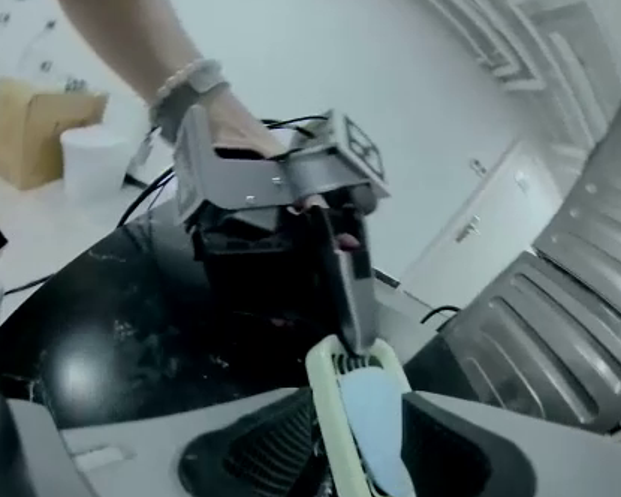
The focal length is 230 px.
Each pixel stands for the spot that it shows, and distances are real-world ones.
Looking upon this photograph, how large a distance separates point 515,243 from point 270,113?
2953 mm

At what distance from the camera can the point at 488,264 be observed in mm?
2193

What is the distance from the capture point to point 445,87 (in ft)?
5.059

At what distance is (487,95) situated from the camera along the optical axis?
4.942ft

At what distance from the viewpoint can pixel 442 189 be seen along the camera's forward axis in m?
1.899

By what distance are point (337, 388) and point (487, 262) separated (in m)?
2.904

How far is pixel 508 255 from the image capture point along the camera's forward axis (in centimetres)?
213.1

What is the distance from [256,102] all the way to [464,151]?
1.835 m

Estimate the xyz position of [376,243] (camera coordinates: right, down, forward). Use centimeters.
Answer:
(63.6, -6.0, 214.5)

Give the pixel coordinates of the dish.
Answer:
(344, 449)

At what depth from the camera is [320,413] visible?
12.5cm

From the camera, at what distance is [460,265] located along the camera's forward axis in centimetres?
220.9

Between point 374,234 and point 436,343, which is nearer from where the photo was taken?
point 436,343

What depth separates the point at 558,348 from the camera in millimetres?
303

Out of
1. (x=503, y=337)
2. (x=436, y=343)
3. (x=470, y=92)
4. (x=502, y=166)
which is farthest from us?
(x=502, y=166)

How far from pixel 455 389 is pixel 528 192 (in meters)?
2.817

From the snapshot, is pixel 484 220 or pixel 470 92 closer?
pixel 470 92

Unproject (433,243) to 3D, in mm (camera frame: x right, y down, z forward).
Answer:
(1254, -81, 2122)
